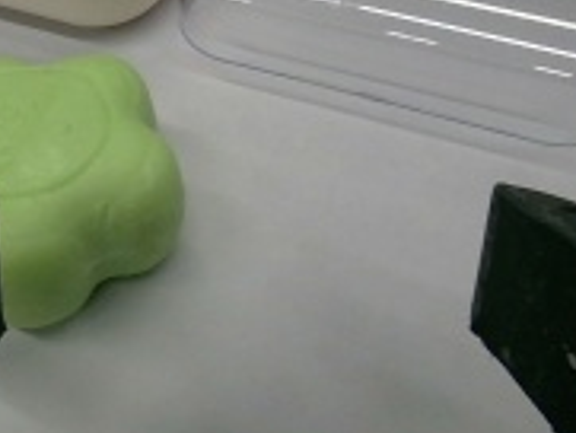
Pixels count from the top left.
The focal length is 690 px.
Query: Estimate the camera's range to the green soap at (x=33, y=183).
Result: It's about 12.9 cm away.
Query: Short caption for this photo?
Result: Flower-shaped object near a gripper
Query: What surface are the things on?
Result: A plain, pale, smooth surface
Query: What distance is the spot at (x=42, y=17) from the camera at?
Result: It's about 21.1 cm away.
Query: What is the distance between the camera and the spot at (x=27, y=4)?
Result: About 19.8 cm.
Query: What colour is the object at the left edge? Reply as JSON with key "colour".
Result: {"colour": "light green"}
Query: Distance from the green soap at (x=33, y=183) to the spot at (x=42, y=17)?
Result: Just about 10.4 cm.
